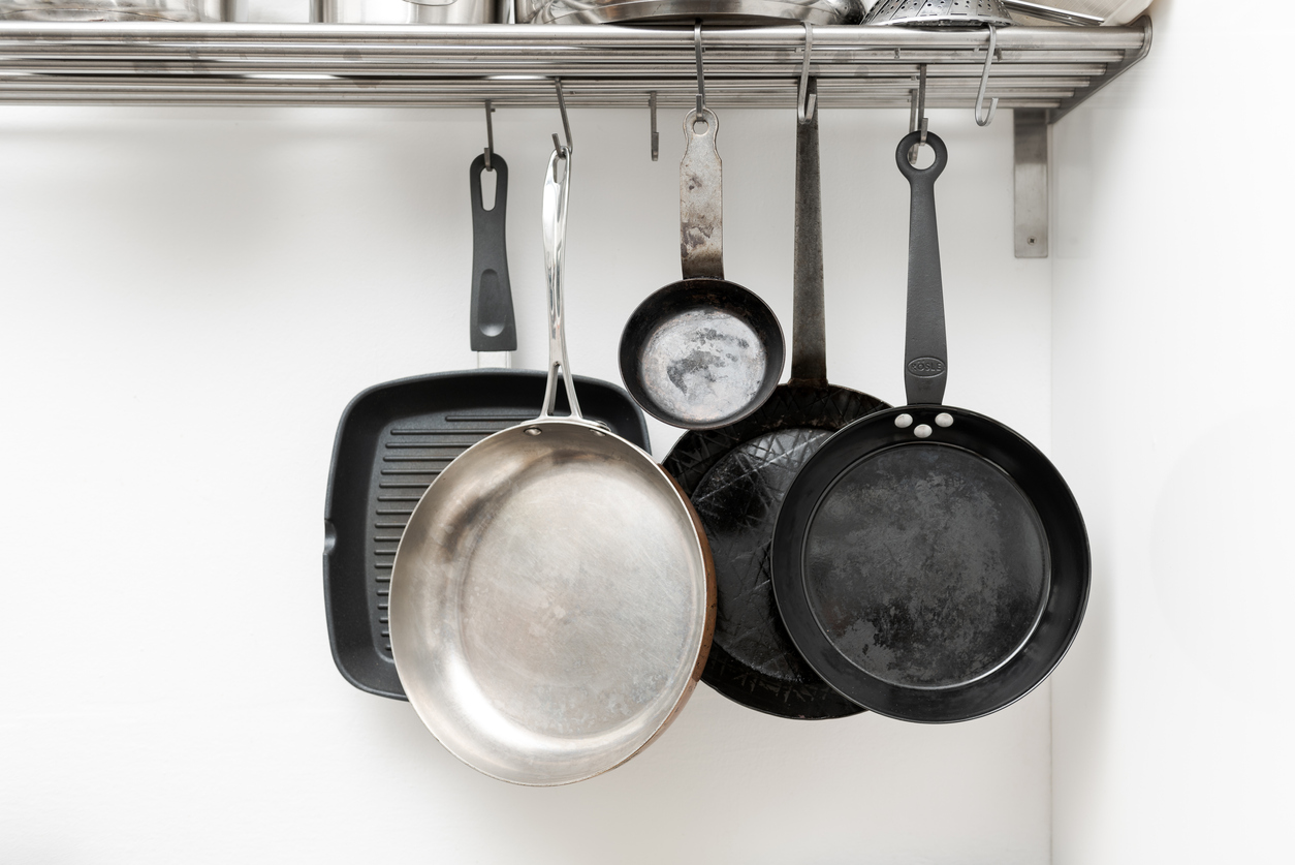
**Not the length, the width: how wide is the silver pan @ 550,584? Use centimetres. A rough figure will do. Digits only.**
24

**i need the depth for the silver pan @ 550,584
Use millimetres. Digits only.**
801

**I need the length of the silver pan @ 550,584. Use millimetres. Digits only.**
484

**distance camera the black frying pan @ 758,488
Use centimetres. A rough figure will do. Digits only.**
82

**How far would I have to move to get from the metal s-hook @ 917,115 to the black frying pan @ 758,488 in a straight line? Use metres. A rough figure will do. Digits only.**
0.31

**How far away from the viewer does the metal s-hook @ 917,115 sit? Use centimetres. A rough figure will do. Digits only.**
78

